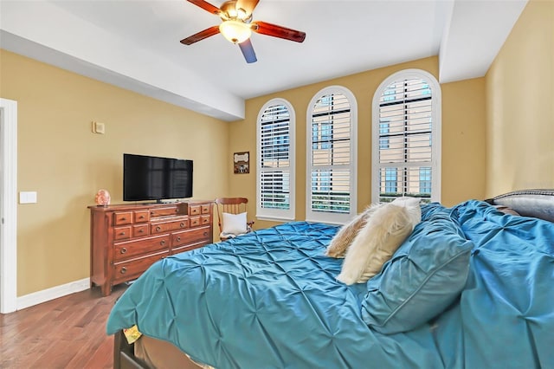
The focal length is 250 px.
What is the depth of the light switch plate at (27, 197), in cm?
258.6
